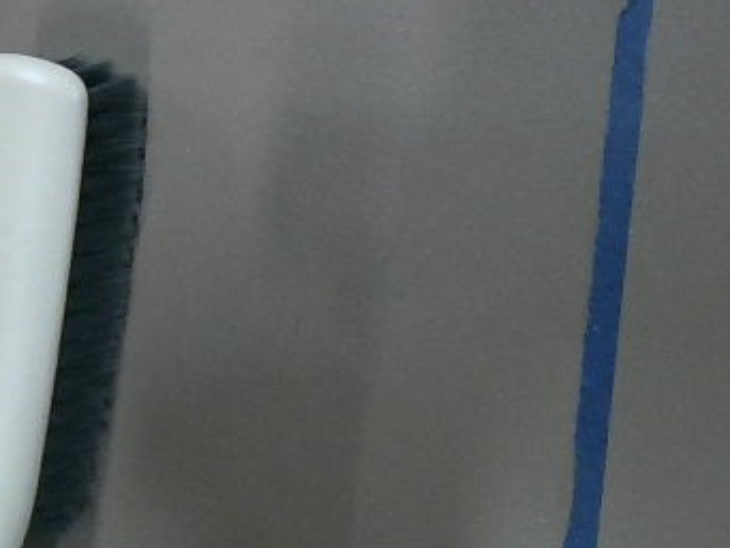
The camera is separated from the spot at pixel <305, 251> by 0.312m.
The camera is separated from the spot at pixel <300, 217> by 0.312m.
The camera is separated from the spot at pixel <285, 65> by 0.310m.
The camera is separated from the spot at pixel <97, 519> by 0.326m.
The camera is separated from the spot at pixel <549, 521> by 0.305m.
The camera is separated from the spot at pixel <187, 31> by 0.314m.
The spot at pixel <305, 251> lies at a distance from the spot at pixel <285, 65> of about 0.059m.
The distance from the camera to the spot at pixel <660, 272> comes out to 0.296m.
